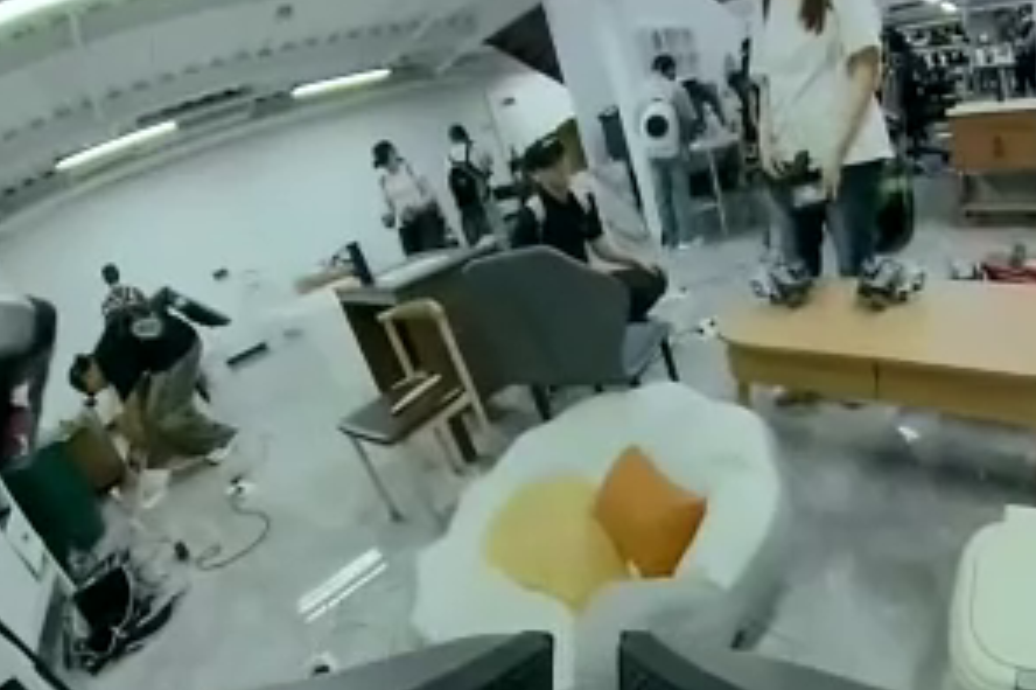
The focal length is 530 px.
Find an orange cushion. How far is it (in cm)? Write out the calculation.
Position in the image: (642, 509)
Endpoints: (619, 549), (670, 482)
Apparent size = √((670 − 619)² + (549 − 482)²) = 84 px
Actual size ≈ 17.4 cm
Depth = focal length × actual size / apparent size = 530 × 17.4 / 84 = 109.8 cm
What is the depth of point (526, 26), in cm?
497.6
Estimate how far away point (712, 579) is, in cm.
85.0
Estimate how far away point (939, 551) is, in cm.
106.8
